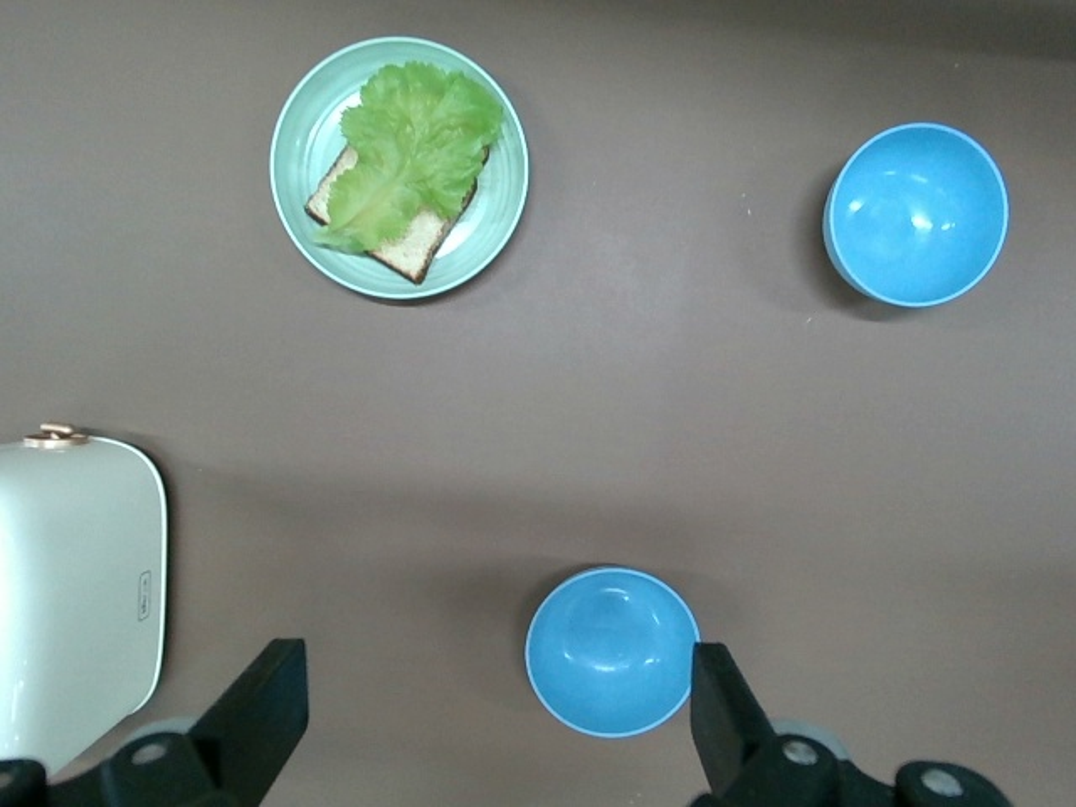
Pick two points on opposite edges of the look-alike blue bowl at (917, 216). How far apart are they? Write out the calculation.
Real size ≈ 13.3 cm
Opposite edges: (915, 123), (915, 306)
Size in the image = 306 - 123 = 183 px
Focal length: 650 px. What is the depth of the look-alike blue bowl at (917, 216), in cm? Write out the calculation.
Depth = focal length · real size / size in the image = 650 · 13.3 / 183 = 47.2 cm
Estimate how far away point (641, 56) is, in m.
0.511
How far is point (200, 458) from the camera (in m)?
0.533
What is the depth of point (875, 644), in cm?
55.3
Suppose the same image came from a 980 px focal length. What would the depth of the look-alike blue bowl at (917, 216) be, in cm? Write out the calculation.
Depth = focal length · real size / size in the image = 980 · 13.3 / 183 = 71.2 cm
